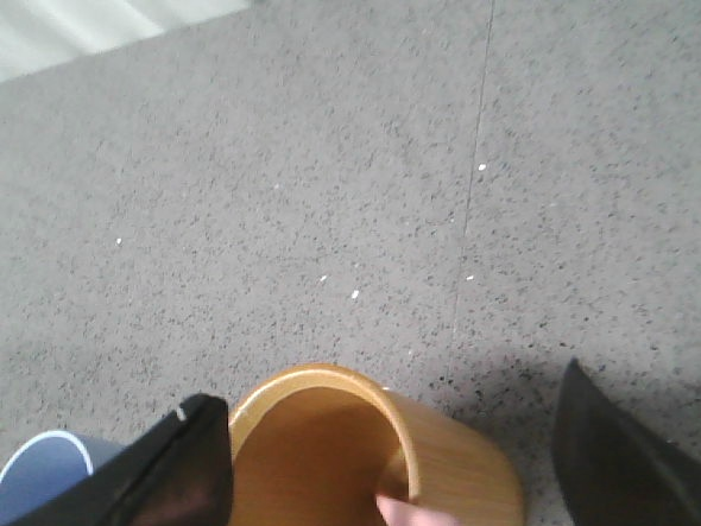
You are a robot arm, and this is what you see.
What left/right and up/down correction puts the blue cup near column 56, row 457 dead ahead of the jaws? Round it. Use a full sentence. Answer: To aim the arm at the blue cup near column 56, row 457, jog it 7 inches to the left and 5 inches down.
